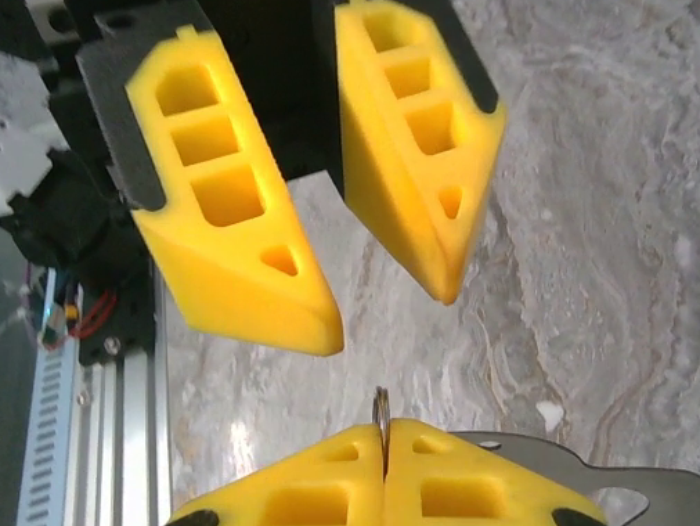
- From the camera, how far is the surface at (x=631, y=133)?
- I'd estimate 503mm.
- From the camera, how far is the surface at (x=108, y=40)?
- I'd estimate 104mm.
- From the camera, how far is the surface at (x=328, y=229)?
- I'd estimate 528mm.
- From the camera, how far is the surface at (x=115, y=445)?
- I'd estimate 461mm.
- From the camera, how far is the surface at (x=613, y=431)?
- I'd estimate 372mm.
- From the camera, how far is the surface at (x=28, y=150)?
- I'd estimate 421mm.
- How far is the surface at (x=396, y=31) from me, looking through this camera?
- Approximately 115mm.
